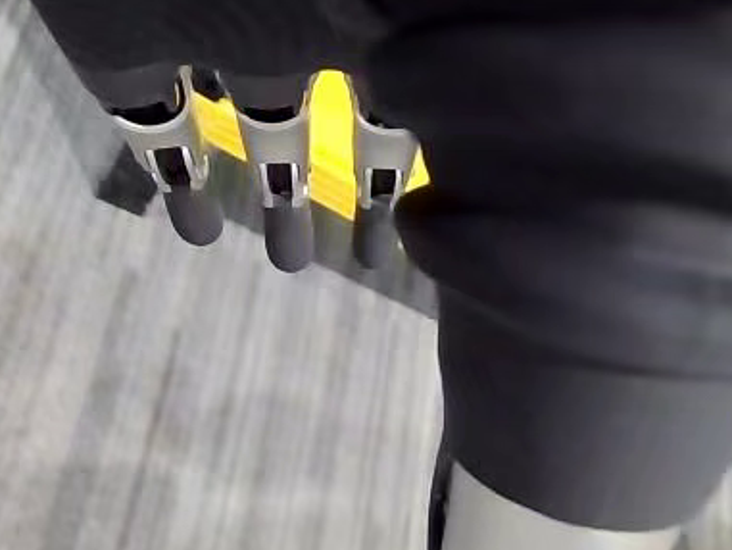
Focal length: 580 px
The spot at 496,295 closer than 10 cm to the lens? Yes.
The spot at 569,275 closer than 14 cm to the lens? Yes.
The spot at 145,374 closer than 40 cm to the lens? No.
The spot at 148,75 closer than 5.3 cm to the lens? No.
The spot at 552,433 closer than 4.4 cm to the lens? No.
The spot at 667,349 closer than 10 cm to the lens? Yes.
